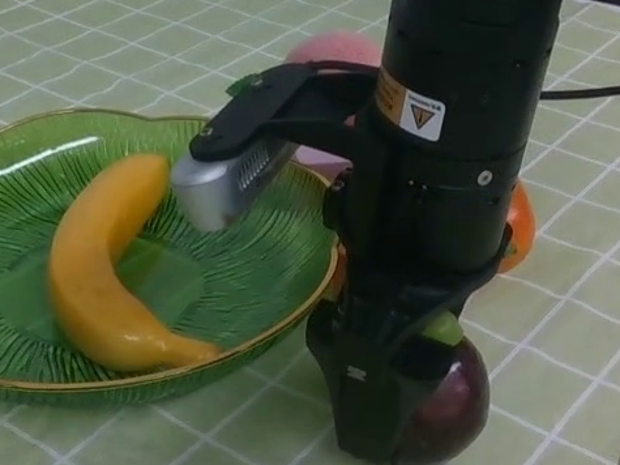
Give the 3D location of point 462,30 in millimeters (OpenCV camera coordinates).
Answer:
(49, -65, 381)

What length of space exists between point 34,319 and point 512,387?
23.7 centimetres

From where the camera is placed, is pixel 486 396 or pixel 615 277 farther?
pixel 615 277

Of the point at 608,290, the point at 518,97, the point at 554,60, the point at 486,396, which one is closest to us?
the point at 518,97

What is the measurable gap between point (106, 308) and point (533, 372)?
0.21 m

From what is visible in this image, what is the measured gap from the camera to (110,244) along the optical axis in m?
0.59

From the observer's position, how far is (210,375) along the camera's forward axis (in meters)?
0.53

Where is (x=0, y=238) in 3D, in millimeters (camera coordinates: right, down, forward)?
(-168, 3, 633)

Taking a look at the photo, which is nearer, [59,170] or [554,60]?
[59,170]

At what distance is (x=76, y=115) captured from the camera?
661mm

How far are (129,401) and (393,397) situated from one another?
0.13m

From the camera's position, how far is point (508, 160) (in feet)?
1.37

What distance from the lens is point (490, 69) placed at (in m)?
0.39

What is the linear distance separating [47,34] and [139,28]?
71 mm

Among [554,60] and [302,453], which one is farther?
[554,60]

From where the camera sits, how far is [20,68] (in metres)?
0.84

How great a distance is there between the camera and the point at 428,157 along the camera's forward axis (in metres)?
0.41

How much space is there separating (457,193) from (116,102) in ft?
1.41

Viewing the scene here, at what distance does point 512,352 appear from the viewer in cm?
59.0

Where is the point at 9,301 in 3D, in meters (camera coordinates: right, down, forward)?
(-0.154, 0.035, 0.599)

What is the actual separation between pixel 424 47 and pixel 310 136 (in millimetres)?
65

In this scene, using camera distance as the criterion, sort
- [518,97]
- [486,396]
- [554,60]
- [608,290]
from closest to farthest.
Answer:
[518,97] → [486,396] → [608,290] → [554,60]

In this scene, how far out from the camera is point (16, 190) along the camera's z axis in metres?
0.65
